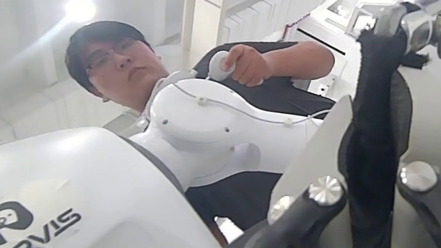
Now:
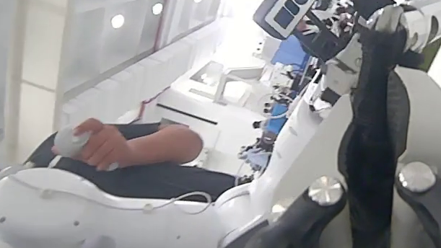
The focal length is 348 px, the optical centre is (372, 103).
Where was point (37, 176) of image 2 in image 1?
[195, 85]
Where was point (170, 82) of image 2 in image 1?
[310, 10]
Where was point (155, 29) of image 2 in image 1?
out of view
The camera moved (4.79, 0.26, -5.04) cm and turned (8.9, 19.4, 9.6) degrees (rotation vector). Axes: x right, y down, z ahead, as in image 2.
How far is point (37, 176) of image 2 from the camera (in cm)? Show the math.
In image 1: (195, 85)
Lens distortion: too large to triangulate
Depth ~ 41.3 cm
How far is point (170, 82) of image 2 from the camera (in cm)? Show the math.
In image 1: (310, 10)
Lens distortion: too large to triangulate
Depth ~ 585.8 cm
